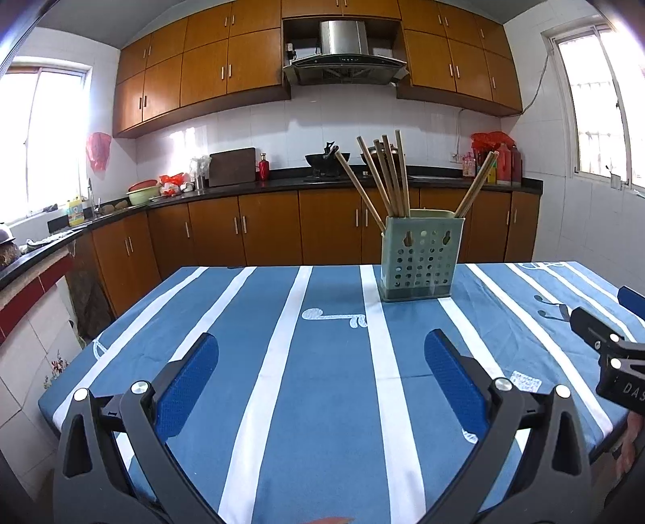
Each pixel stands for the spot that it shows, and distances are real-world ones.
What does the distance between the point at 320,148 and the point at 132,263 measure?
1651 millimetres

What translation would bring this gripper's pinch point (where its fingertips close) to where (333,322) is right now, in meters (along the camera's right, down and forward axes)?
(0.018, 0.054, 0.225)

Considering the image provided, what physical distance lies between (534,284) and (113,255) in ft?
6.22

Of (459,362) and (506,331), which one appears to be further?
(506,331)

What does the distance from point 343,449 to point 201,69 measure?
7.079 ft

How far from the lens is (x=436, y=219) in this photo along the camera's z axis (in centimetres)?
34.6

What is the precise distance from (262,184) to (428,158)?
1390mm

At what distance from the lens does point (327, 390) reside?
0.24 metres

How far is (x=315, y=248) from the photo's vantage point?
1.57 meters

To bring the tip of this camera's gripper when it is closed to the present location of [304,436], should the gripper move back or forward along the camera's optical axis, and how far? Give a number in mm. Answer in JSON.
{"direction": "forward", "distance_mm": 53}

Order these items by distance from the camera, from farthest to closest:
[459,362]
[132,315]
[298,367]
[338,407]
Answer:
[132,315] > [298,367] > [338,407] > [459,362]

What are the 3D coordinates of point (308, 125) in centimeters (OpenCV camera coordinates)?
(-10.3, -110.4, 179.6)

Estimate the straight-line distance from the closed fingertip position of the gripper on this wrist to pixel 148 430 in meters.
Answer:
0.10

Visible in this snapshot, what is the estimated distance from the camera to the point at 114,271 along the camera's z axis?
3.725ft

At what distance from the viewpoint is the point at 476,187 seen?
306mm

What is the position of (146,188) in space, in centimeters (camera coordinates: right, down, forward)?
(-148.3, -62.4, 165.4)

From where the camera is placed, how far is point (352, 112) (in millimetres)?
1754

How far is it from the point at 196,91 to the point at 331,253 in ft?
5.20

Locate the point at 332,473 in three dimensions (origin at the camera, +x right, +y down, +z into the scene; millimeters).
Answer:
(9, 170, 146)

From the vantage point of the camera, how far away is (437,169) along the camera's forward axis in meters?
1.89

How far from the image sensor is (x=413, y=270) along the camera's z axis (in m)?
0.38

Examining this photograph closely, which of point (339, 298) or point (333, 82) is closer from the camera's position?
point (339, 298)

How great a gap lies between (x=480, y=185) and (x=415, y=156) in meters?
1.83

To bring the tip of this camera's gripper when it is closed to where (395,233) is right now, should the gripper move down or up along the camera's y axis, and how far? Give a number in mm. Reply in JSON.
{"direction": "up", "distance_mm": 77}

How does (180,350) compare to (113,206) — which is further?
(113,206)

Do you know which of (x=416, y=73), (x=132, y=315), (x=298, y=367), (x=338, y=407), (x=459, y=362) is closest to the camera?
(x=459, y=362)

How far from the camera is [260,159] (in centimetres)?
189.2
